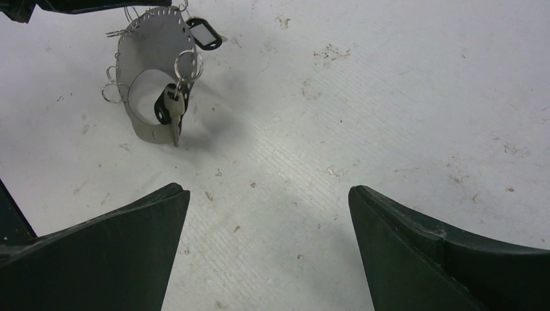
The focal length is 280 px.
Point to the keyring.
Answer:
(152, 58)

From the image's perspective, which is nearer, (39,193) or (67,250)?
(67,250)

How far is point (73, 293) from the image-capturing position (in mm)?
65

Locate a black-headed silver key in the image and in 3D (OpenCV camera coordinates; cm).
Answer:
[173,113], at (-8.3, -3.4, 23.3)

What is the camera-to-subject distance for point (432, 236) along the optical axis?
0.252 ft

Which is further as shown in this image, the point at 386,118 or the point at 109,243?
the point at 386,118

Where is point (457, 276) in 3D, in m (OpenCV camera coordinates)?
(0.042, 0.028, 0.064)

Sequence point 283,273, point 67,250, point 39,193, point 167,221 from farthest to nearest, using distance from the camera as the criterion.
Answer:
1. point 39,193
2. point 283,273
3. point 167,221
4. point 67,250

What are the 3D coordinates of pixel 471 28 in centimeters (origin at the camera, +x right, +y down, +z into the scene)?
(20.0, -12.7, 27.9)

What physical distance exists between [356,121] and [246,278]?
0.177 m

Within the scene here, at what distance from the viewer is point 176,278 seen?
0.256 meters

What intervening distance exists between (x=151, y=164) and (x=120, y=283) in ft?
0.739

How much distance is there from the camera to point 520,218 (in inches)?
8.90

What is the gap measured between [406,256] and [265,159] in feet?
0.642

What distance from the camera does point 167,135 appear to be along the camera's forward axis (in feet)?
0.896

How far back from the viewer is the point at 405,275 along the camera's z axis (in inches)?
3.52

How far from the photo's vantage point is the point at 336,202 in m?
0.253

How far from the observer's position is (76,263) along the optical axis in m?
0.066

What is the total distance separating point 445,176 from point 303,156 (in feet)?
0.412
